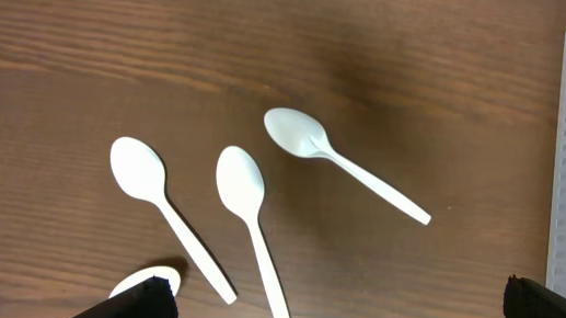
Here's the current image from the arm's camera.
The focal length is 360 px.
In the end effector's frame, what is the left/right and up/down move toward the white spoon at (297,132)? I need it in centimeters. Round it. 3 cm to the left; 3 cm down
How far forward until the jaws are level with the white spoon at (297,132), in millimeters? about 223 mm
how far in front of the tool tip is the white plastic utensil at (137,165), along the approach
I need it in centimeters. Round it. about 20 cm
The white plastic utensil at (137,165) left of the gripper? yes
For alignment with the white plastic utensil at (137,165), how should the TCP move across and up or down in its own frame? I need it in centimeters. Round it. 17 cm to the left; 5 cm down
